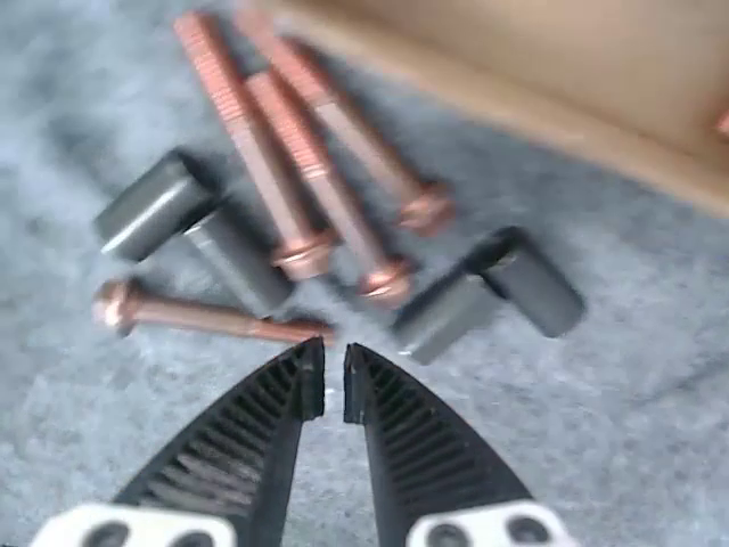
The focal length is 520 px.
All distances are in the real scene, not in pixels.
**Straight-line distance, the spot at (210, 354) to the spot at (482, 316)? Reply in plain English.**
A straight line from the spot at (210, 354) to the spot at (482, 316) would be 0.102 metres long.

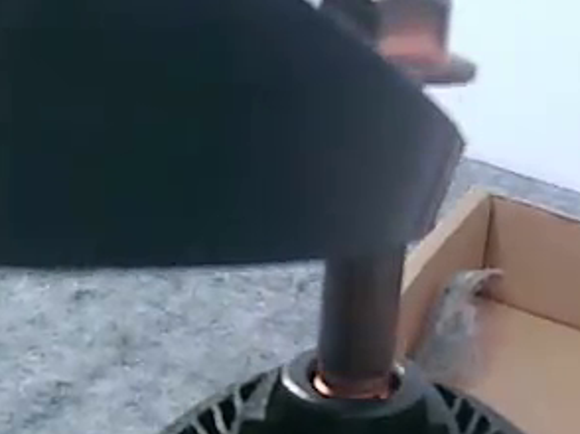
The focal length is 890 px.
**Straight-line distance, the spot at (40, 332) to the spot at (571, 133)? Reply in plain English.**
A straight line from the spot at (40, 332) to the spot at (571, 133) would be 0.277 metres long.

